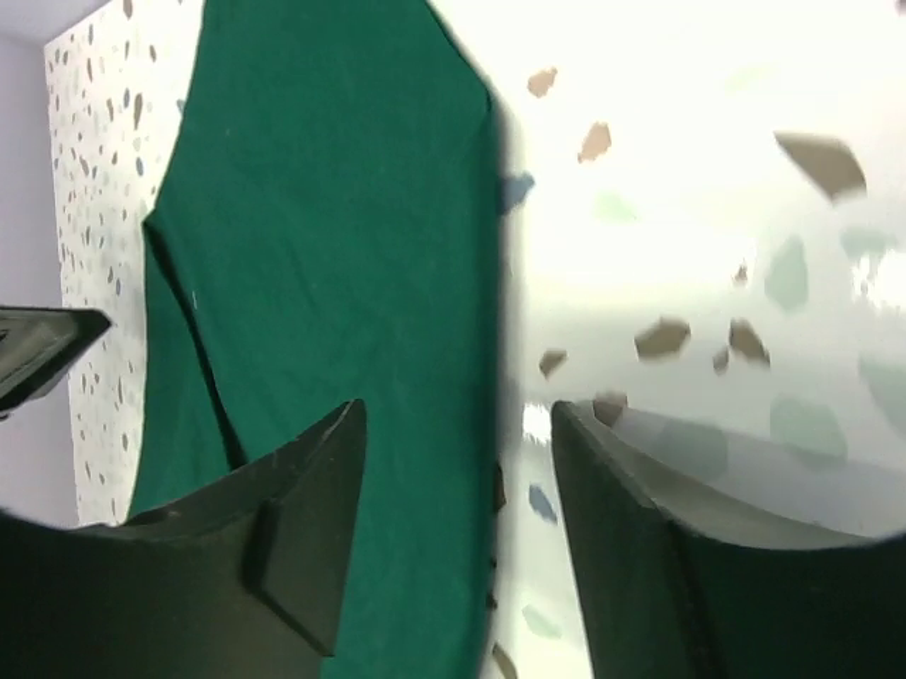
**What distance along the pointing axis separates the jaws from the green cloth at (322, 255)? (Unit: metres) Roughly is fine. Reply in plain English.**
Along the tool axis, the green cloth at (322, 255) sits beyond the tool tip by 0.09 m.

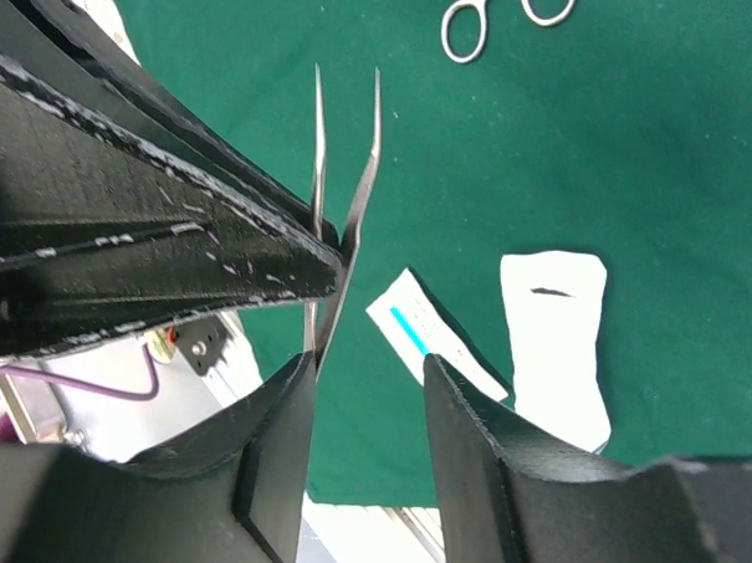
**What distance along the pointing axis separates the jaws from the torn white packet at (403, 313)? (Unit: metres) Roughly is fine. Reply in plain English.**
Along the tool axis, the torn white packet at (403, 313) sits beyond the tool tip by 0.11 m.

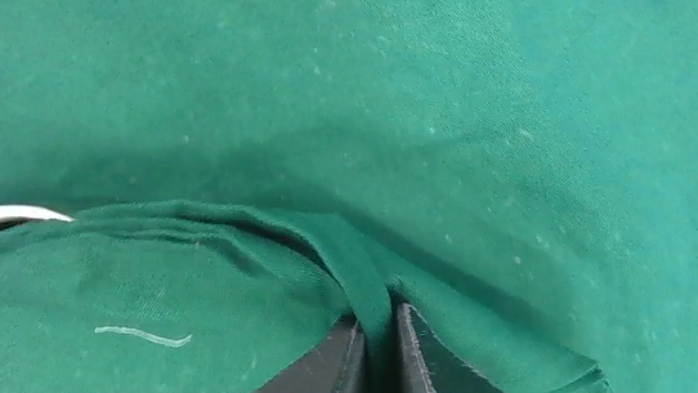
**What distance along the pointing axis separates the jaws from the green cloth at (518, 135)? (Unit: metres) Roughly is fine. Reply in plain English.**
Along the tool axis, the green cloth at (518, 135) sits beyond the tool tip by 0.08 m.

